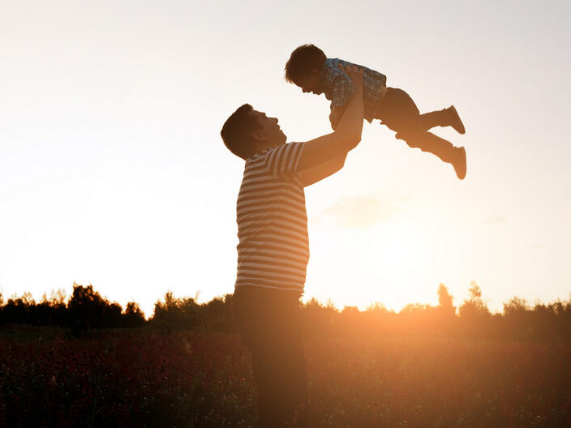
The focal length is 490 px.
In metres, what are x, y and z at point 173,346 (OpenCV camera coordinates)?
(-2.21, 2.62, 9.77)

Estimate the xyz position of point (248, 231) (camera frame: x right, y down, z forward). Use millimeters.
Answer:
(-208, 98, 2778)

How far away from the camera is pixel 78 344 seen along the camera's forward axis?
31.1ft

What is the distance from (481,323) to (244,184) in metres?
24.5

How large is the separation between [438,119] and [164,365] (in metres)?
5.01

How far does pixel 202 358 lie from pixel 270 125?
22.7 feet

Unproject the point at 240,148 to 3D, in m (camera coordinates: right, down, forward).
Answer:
(-0.28, -0.41, 3.06)

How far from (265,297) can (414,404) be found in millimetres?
5792

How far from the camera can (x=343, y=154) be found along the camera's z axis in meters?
2.76

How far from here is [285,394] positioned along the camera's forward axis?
101 inches

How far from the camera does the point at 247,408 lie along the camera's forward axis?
668 centimetres

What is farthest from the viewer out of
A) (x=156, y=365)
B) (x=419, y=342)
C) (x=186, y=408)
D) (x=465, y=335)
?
(x=465, y=335)

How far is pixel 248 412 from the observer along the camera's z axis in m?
6.55

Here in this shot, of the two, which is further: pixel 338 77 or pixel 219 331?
pixel 219 331

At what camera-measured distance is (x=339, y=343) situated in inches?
492

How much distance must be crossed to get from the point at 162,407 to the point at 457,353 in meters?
8.01

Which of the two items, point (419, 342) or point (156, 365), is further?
point (419, 342)

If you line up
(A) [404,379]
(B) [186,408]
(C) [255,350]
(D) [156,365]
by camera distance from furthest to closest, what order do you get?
(A) [404,379]
(D) [156,365]
(B) [186,408]
(C) [255,350]

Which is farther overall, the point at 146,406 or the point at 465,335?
the point at 465,335

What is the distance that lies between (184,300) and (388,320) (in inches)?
393

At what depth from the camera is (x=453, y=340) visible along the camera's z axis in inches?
635

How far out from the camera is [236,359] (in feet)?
30.4

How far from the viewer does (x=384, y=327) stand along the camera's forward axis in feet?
69.5
